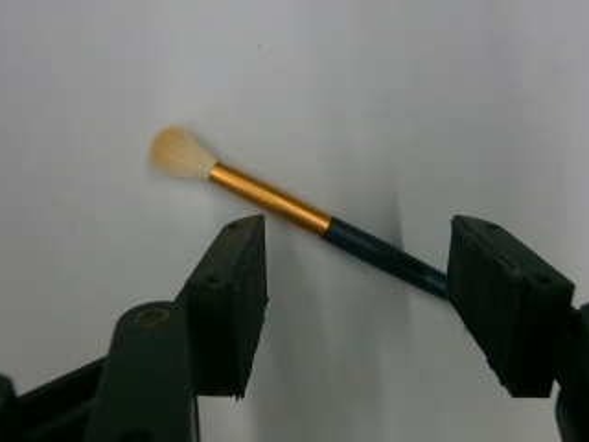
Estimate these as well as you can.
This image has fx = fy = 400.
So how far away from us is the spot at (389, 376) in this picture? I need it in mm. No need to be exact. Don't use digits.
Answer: one hundred twenty-three millimetres
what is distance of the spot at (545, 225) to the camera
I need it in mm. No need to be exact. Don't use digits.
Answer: one hundred twenty-one millimetres
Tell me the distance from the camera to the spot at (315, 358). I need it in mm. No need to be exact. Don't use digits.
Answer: one hundred twenty-two millimetres
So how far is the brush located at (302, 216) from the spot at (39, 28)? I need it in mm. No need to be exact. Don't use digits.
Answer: eighty-seven millimetres
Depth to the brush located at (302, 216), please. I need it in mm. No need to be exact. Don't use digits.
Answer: one hundred thirteen millimetres
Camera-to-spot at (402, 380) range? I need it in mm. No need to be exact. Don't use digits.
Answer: one hundred twenty-three millimetres
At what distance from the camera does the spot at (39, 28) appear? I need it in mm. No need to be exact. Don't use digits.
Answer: one hundred eleven millimetres
